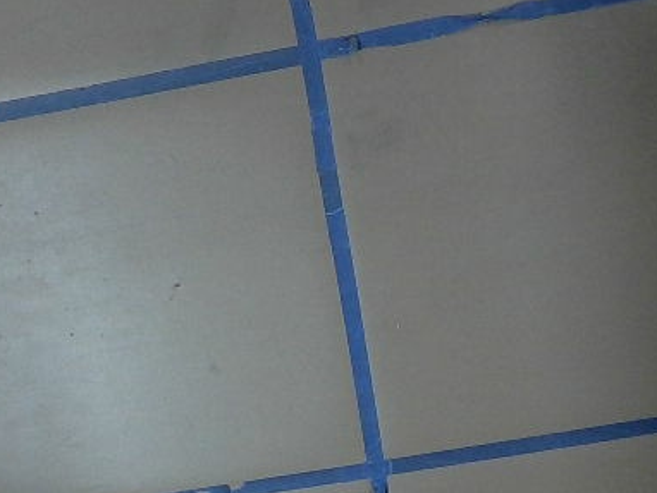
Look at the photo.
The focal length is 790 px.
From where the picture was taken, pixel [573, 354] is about 45.7 centimeters away.
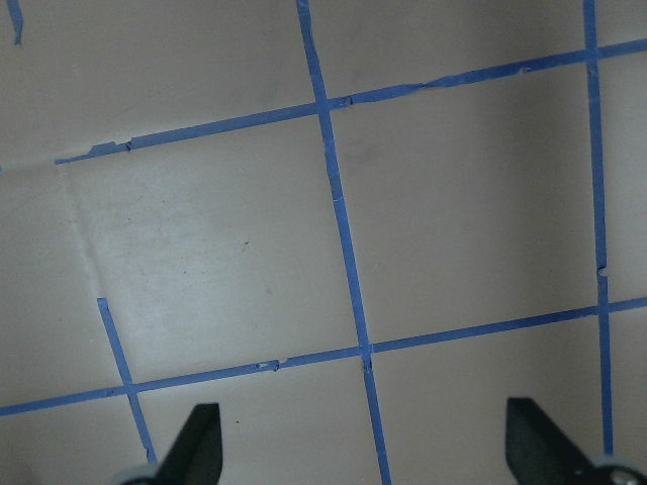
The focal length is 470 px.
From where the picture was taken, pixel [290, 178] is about 43.3 centimeters away.
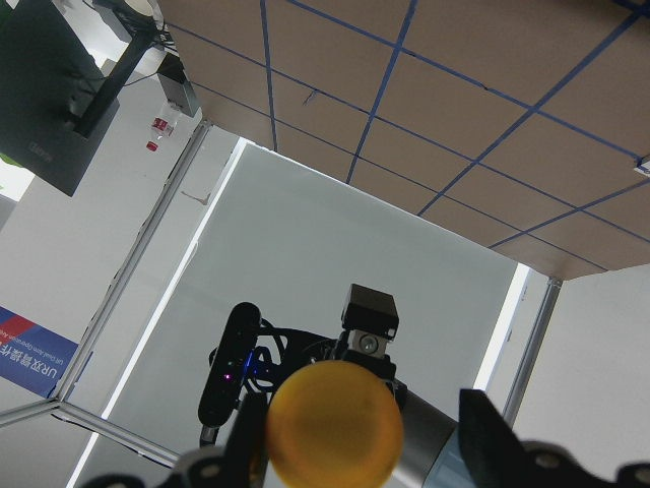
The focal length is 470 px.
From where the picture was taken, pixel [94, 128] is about 114.7 centimeters away.
